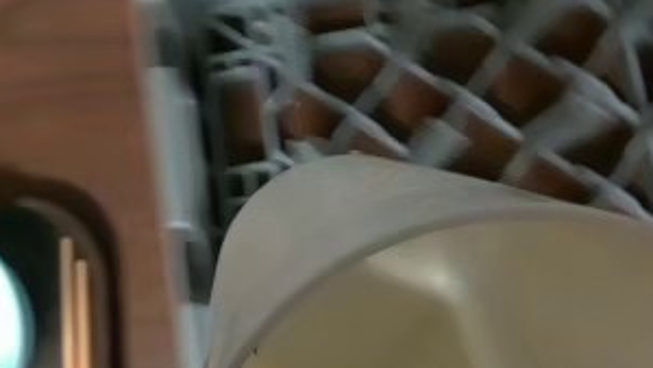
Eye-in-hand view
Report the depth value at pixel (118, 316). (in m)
It's 0.364 m away.
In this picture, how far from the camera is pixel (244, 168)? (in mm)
I'd estimate 362 mm.
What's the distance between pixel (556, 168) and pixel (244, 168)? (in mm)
Somewhere around 150 mm.
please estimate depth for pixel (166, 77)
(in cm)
Roughly 28.2 cm.
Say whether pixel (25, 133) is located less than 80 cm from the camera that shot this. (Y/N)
Y
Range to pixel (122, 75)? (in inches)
Approximately 15.1 in.
